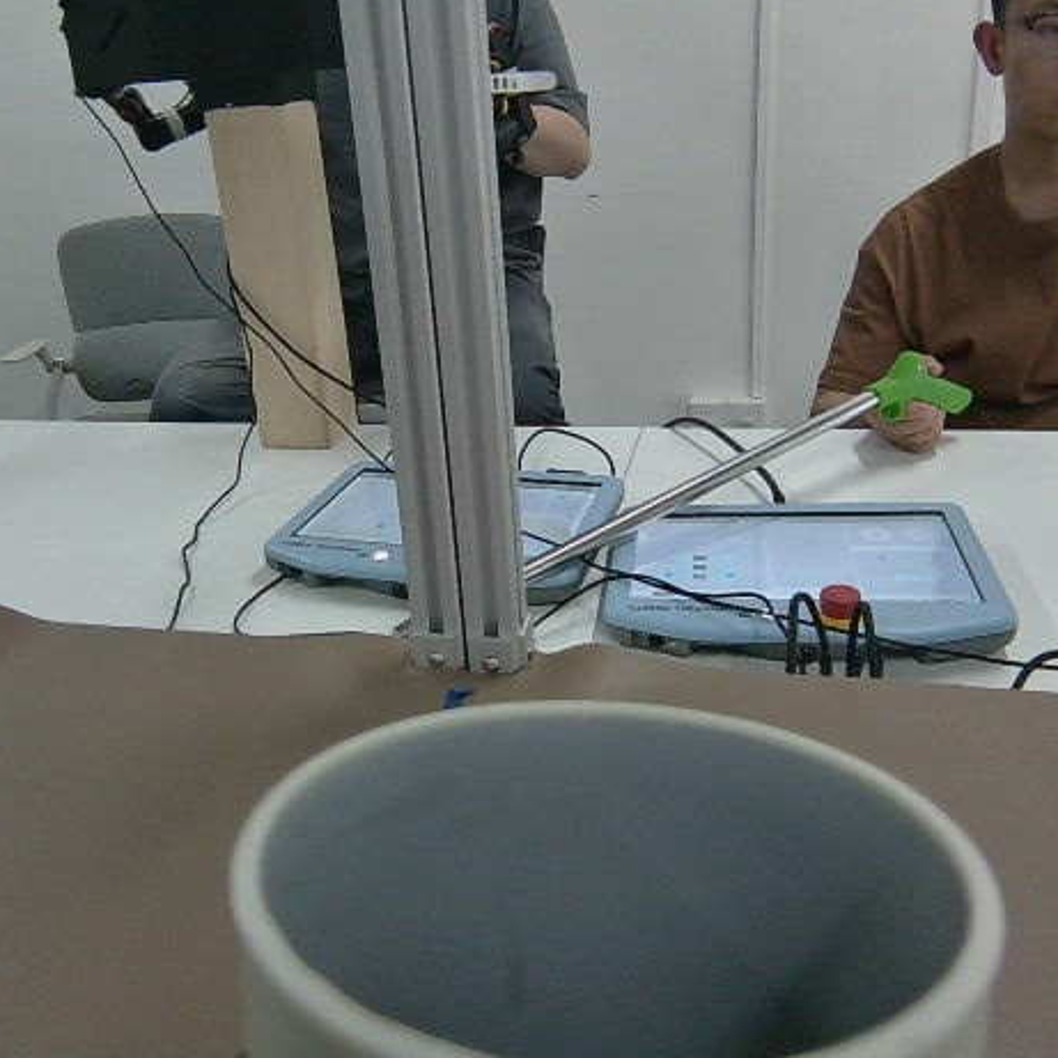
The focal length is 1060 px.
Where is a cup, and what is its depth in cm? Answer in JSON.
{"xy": [529, 880], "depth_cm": 15.7}
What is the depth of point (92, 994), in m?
0.418
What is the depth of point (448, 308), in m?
0.528
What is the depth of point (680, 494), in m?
0.946
